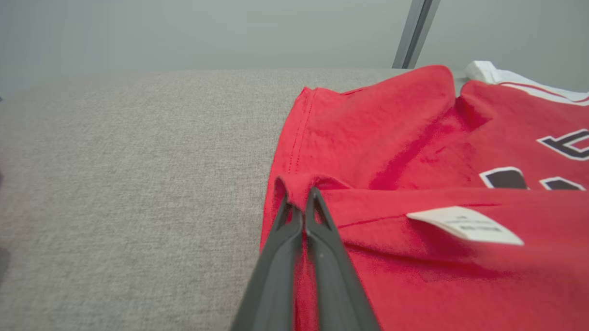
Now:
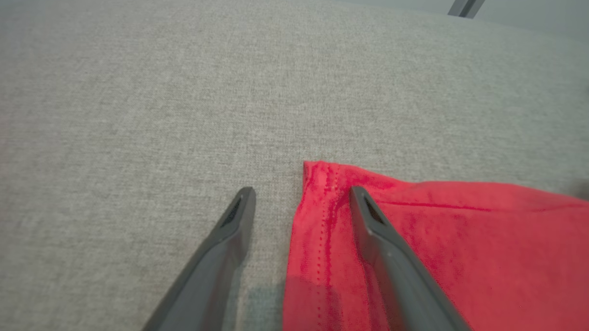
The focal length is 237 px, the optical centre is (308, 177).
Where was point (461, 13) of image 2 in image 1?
[403, 65]
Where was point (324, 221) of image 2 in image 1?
[272, 214]
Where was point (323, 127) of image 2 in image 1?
[273, 153]
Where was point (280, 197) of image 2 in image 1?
[240, 202]
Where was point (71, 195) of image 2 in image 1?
[80, 217]
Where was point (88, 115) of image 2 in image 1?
[94, 162]
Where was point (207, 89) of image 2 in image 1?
[186, 136]
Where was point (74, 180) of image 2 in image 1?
[82, 206]
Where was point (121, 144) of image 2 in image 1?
[119, 179]
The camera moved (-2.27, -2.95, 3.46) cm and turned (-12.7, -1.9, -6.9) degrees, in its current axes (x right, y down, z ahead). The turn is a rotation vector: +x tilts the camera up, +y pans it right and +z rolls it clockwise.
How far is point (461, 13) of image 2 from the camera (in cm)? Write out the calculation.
In image 1: (403, 65)
Lens distortion: too large to triangulate
Depth ≈ 48.1 cm
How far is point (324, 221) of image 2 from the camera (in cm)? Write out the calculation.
In image 1: (272, 214)
Lens distortion: small
With the camera's turn undone = (272, 214) rotated by (12.7, 1.9, 6.9) degrees = (279, 157)
Parallax in y = 157 − 221 = -64 px
Pixels from centre = 157 − 177 = -20 px
Depth = (focal length × move down − pixels from centre × move ahead) / parallax = (237 × (-2.95) − (-20) × 3.46) / (-64) = (-699.15 − (-69.2)) / (-64) = -629.95 / (-64) = 9.8 cm
